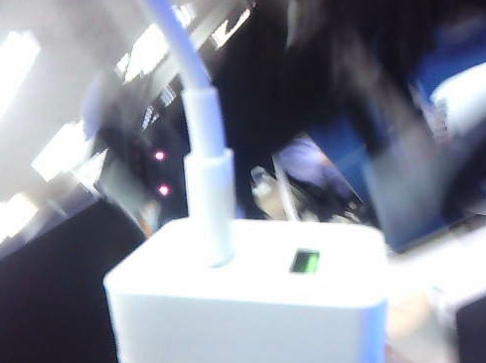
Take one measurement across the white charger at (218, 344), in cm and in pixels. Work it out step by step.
Physical span ≈ 4.1 cm
Edges: (117, 344), (384, 344)
Apparent span = 384 - 117 = 267 px
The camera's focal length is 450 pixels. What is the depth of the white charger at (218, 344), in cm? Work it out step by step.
Depth = focal length · physical span / apparent span = 450 · 4.1 / 267 = 6.9 cm
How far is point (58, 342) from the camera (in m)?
0.402
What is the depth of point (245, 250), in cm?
7.9
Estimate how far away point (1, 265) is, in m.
0.396
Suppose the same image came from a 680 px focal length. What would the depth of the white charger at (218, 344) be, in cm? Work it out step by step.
Depth = focal length · physical span / apparent span = 680 · 4.1 / 267 = 10.4 cm
